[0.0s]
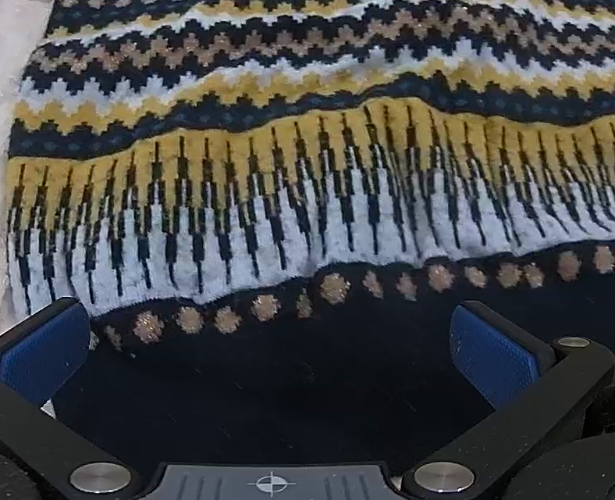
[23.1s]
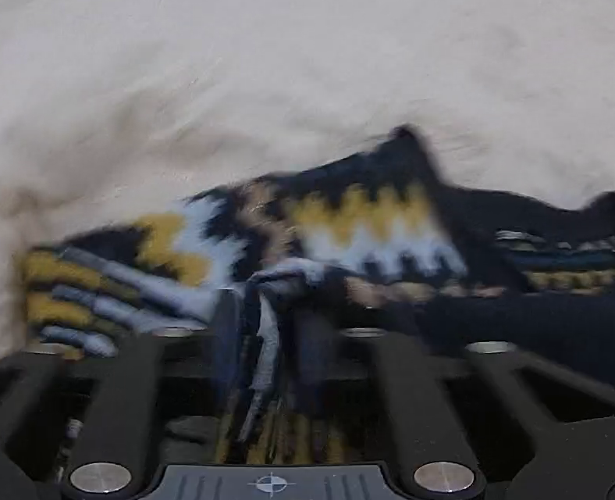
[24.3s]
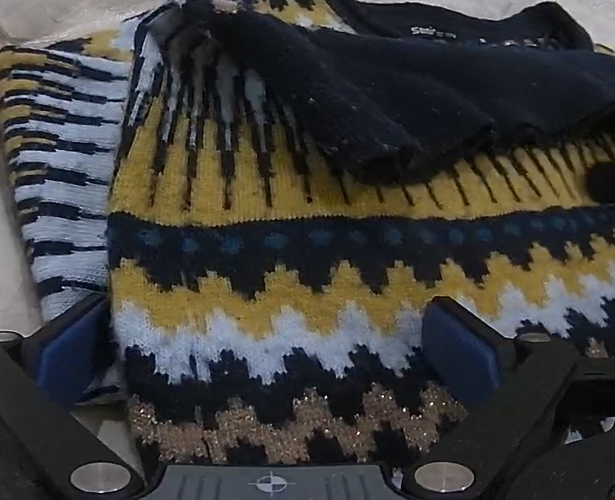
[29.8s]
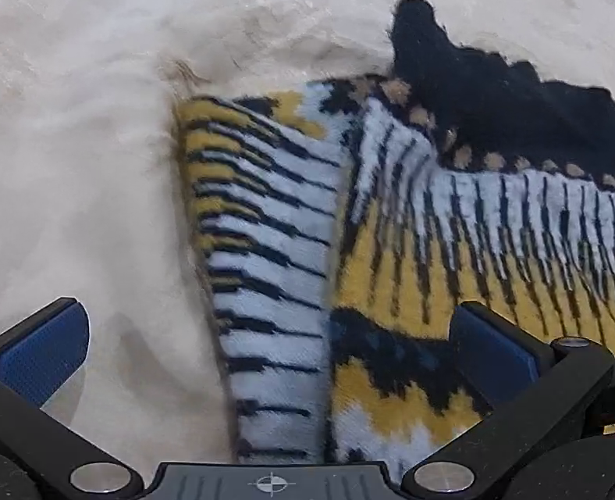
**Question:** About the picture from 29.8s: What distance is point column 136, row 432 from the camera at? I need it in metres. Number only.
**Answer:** 0.140

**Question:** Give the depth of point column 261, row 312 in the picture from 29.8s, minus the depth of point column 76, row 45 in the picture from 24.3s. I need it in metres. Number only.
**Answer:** -0.033

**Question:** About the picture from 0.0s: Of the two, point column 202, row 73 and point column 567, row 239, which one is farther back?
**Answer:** point column 202, row 73

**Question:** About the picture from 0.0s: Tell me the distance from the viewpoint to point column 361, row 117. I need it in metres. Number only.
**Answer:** 0.264

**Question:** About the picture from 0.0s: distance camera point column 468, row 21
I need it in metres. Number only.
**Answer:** 0.297

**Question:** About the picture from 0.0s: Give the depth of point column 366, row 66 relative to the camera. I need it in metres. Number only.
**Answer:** 0.293

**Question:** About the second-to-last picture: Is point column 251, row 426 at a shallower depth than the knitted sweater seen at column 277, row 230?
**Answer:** Yes.

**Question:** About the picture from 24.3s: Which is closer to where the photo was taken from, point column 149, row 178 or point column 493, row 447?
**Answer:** point column 493, row 447

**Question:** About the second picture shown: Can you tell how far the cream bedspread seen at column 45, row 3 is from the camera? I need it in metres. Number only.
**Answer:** 0.224

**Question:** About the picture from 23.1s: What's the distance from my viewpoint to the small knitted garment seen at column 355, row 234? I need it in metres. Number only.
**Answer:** 0.217

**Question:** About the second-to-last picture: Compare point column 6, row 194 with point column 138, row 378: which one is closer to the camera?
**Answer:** point column 138, row 378

